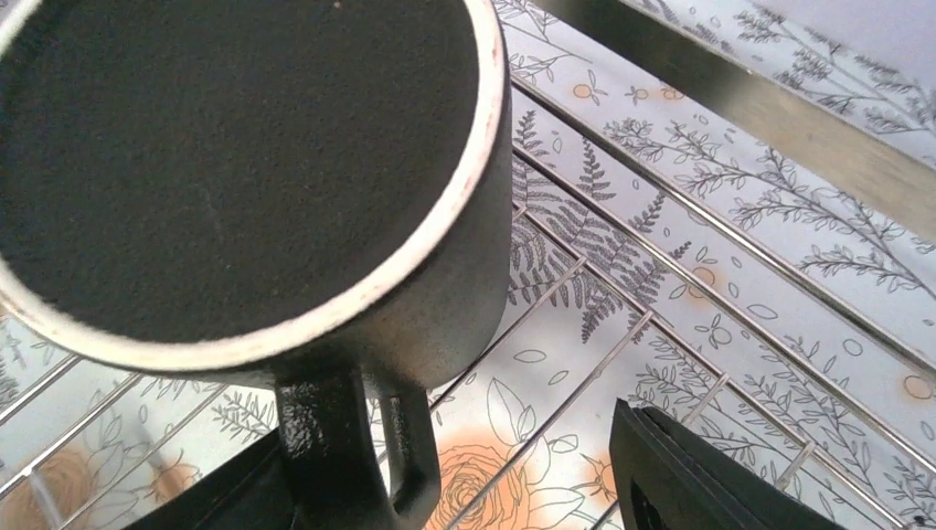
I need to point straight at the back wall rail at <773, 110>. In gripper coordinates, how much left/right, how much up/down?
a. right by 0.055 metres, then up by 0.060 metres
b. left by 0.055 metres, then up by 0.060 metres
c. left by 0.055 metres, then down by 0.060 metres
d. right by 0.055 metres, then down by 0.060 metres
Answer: a
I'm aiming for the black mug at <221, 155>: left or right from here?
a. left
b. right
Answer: a
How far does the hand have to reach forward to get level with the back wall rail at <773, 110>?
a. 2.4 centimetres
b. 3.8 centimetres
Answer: a
